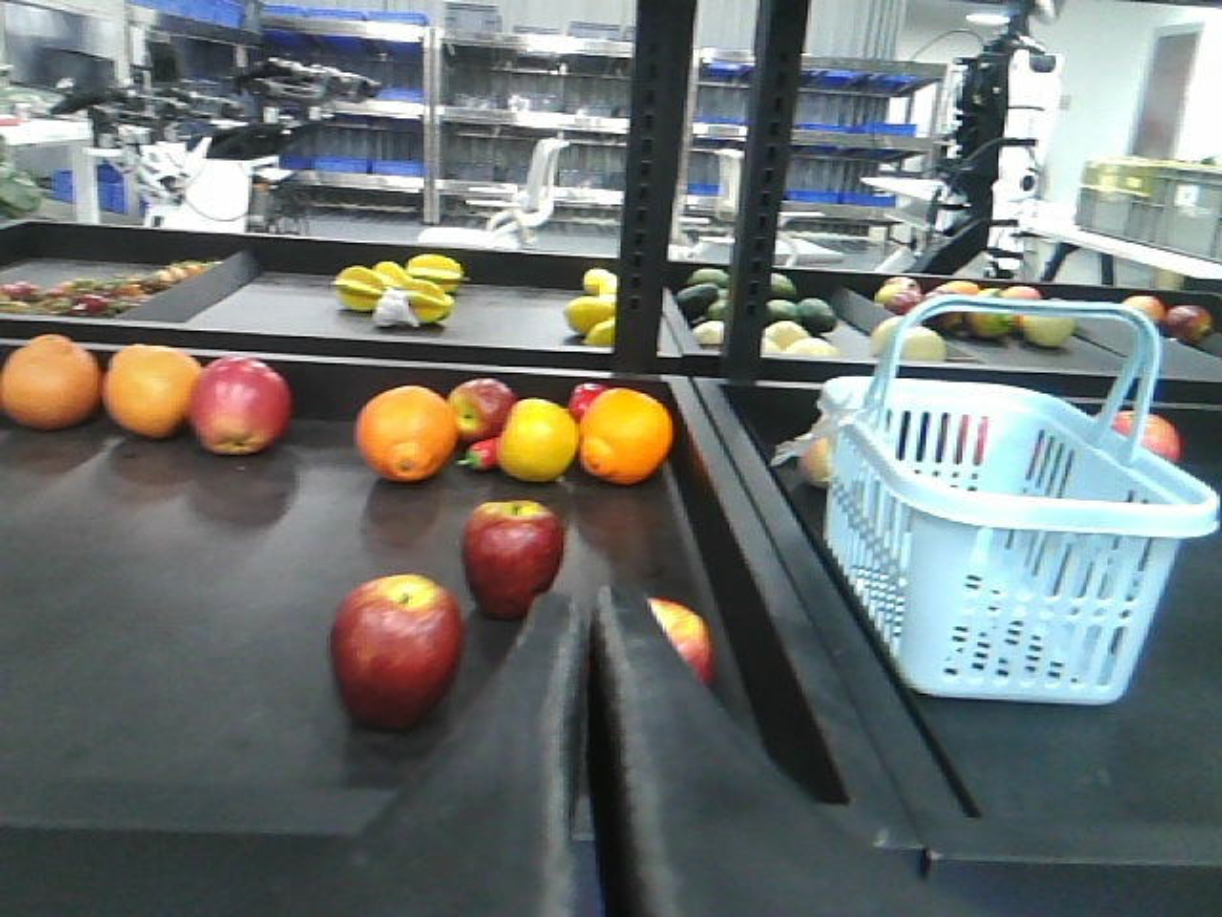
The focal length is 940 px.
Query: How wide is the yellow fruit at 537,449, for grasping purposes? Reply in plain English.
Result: Side to side, the width of the yellow fruit at 537,449 is about 7.2 cm.
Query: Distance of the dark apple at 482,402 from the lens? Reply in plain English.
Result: The dark apple at 482,402 is at a depth of 97.6 cm.
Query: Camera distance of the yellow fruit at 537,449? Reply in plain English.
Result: The yellow fruit at 537,449 has a depth from the camera of 89.2 cm.
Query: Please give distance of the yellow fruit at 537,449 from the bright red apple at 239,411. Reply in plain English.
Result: Measured in 3D, the distance from the yellow fruit at 537,449 to the bright red apple at 239,411 is 29.1 cm.
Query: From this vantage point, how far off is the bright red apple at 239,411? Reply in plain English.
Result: The bright red apple at 239,411 appears at a camera distance of 91.5 cm.
